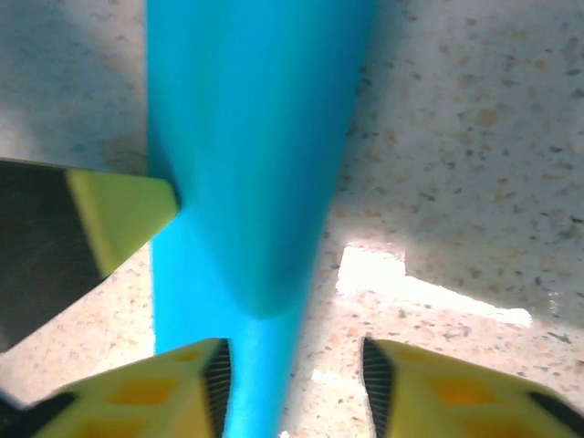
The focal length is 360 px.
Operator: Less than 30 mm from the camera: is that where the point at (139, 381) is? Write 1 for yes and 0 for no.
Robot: 0
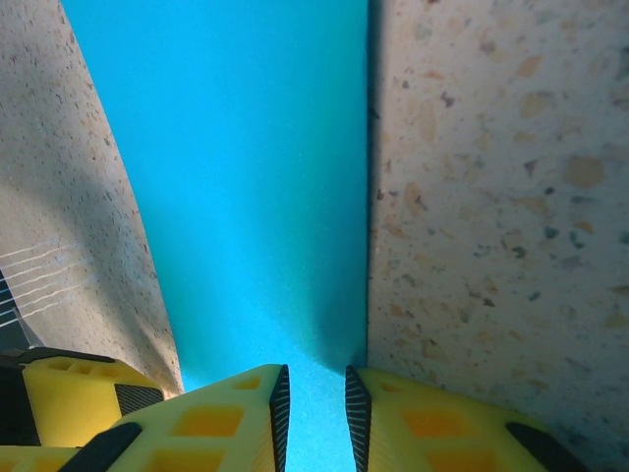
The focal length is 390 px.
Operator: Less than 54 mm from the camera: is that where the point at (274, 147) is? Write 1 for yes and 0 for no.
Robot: 0
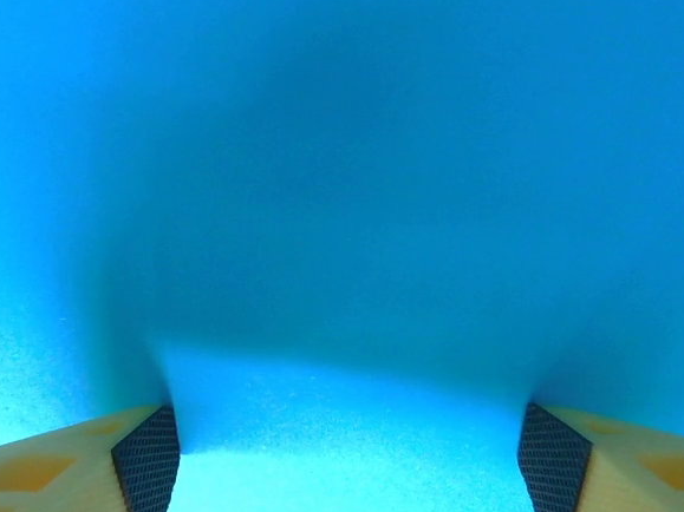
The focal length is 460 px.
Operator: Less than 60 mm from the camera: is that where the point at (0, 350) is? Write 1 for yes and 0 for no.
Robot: 0
